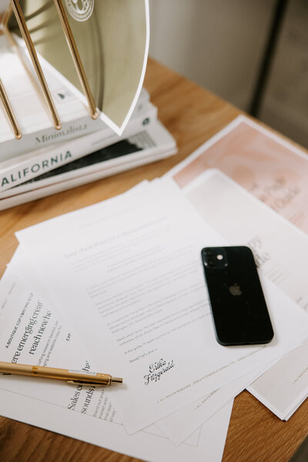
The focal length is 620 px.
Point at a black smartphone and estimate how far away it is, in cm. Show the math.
Pixel: (236, 296)
Edges: (221, 247), (250, 344)
Apparent size = sqrt((250 - 221)^2 + (344 - 247)^2) = 101 px
True size: about 12.4 cm
Depth = focal length * true size / apparent size = 620 * 12.4 / 101 = 76.1 cm
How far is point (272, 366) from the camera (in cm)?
72.2
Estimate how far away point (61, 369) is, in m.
0.697
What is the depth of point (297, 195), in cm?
88.3
